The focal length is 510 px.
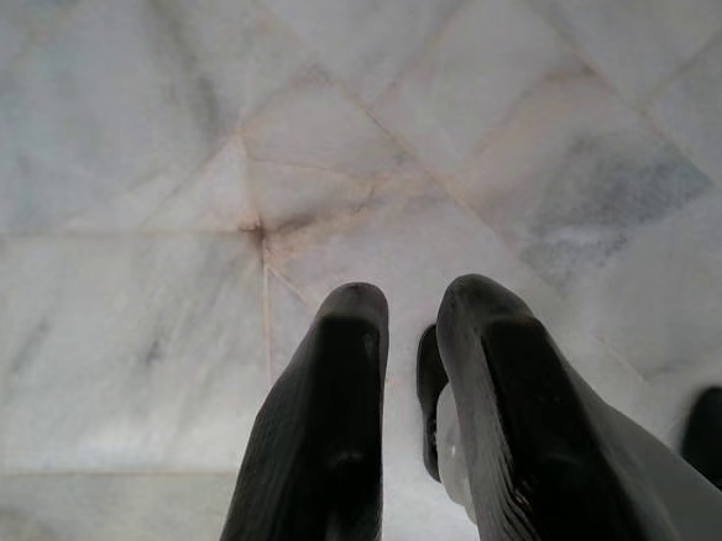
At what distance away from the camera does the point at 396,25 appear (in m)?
0.69

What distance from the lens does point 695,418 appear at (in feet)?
2.04

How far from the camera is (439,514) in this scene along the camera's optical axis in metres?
0.64

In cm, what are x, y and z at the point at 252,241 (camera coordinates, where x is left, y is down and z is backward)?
(14.5, -3.9, -68.3)

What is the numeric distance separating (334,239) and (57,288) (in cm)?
38.3

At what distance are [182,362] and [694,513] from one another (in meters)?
0.67

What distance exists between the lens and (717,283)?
2.092ft

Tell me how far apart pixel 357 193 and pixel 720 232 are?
481mm

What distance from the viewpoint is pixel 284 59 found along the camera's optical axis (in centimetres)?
69.9

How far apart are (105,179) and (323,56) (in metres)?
0.34

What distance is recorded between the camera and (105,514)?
2.213ft

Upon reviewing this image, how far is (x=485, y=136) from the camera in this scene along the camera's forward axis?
67.3 centimetres

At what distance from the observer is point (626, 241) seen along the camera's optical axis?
650 millimetres

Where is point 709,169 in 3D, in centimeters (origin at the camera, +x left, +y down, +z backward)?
(-46.3, -13.4, -64.8)

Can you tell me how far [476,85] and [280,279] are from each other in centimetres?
37.5

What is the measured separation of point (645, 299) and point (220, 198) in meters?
0.58

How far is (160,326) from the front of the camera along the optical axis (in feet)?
2.24

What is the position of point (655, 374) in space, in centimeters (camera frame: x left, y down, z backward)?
(-38.1, 13.5, -63.6)
